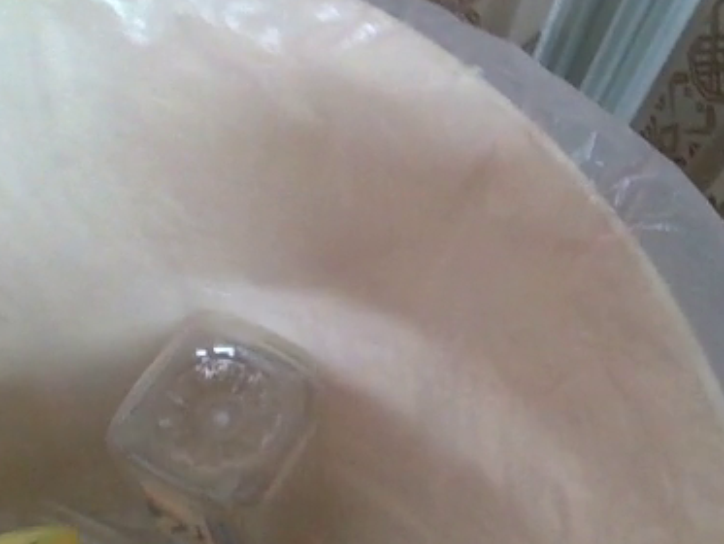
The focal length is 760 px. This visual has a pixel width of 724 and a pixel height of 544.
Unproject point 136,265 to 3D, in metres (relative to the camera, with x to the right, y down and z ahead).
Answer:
(-0.066, -0.002, 0.228)

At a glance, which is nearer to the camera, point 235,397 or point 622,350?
point 622,350

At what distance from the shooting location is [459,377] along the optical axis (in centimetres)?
18.5

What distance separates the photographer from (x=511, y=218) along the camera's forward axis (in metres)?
0.15

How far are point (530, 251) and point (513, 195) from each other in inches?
0.46

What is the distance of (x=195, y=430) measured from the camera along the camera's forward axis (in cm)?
23.8

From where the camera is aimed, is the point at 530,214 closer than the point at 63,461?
Yes

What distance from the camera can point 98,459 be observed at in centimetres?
28.2

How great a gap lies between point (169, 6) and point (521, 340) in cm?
10.4

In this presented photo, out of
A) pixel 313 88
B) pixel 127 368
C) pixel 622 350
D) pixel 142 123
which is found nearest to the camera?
pixel 622 350

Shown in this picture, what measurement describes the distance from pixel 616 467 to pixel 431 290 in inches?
2.36

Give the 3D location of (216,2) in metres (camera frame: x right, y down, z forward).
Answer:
(-0.030, -0.056, 0.161)

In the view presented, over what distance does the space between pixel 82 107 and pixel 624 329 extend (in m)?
0.13

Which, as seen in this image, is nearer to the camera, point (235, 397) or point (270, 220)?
point (270, 220)

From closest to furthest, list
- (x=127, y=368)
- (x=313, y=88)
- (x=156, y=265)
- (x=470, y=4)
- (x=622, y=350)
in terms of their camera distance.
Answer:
(x=622, y=350) < (x=313, y=88) < (x=156, y=265) < (x=127, y=368) < (x=470, y=4)

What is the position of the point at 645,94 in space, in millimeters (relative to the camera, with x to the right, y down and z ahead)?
(132, -83, 345)

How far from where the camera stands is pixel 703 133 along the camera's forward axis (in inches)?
12.47

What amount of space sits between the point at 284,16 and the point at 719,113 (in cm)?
22.2

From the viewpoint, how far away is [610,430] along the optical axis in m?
0.14

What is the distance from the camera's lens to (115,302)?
24.1 cm

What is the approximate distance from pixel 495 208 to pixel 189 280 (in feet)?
0.37

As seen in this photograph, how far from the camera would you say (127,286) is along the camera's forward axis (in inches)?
9.26

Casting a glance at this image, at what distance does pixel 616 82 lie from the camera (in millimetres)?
344
